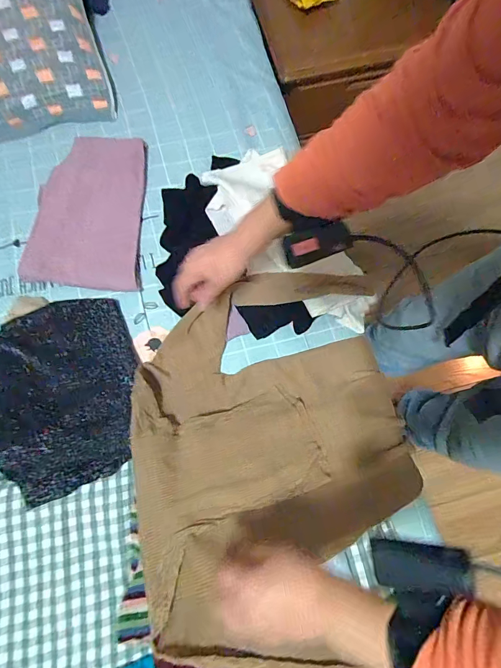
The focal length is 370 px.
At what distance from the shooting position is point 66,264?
667mm

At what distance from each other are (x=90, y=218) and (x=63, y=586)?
571mm

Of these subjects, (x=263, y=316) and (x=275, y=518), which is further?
(x=263, y=316)

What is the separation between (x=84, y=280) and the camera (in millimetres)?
661

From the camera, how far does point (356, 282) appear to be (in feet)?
1.896

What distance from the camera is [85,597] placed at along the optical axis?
0.504 m

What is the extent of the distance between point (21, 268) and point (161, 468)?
438 mm

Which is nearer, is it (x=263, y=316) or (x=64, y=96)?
(x=263, y=316)

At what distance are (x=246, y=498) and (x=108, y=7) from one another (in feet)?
3.522

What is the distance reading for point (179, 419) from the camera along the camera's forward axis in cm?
60.6

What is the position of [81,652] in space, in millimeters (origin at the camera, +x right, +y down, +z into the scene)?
(-209, 394, 485)

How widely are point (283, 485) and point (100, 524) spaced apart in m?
0.259

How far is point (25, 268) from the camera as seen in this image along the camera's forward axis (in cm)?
66.5

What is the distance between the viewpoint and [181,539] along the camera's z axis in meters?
0.468

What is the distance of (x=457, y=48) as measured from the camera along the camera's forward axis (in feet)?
0.739

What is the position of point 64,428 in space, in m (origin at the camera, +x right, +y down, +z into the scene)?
(-0.252, 0.128, 0.518)

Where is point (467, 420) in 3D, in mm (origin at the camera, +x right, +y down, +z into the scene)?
(418, 165, 722)

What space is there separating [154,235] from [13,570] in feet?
1.767

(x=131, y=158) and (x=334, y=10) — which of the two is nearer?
(x=131, y=158)

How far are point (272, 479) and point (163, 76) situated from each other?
83.5cm

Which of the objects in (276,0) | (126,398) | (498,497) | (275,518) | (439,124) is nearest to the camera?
(439,124)

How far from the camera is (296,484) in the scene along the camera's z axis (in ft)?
1.642

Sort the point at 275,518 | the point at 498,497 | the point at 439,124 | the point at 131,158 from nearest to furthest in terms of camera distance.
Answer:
the point at 439,124, the point at 275,518, the point at 131,158, the point at 498,497
